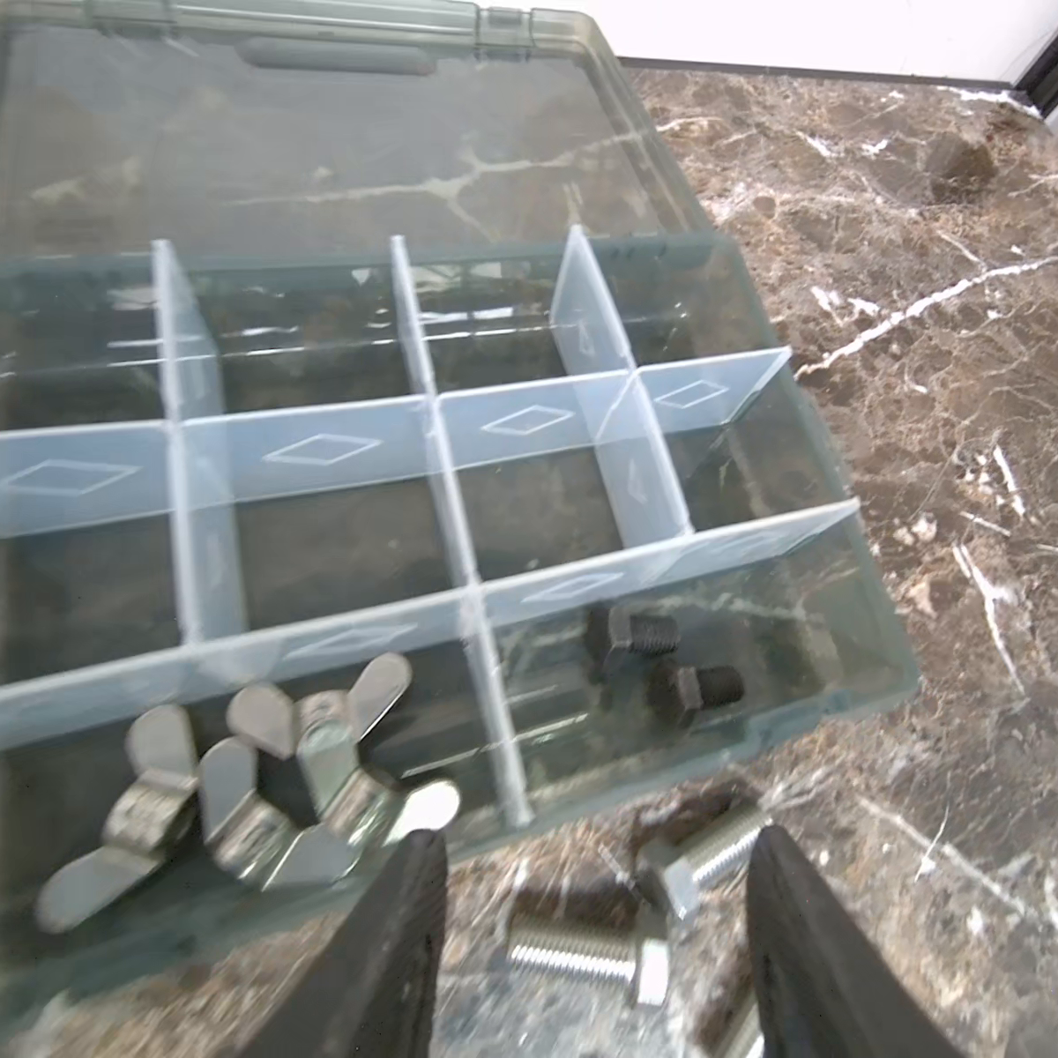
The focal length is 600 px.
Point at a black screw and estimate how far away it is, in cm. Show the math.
Pixel: (685, 689)
Edges: (648, 689), (737, 700)
Apparent span = √((737 − 648)² + (700 − 689)²) = 90 px
Real span ≈ 3.5 cm
Depth = focal length × real span / apparent span = 600 × 3.5 / 90 = 23.3 cm
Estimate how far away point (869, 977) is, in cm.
6.6
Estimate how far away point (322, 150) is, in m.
0.289
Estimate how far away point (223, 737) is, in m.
0.190
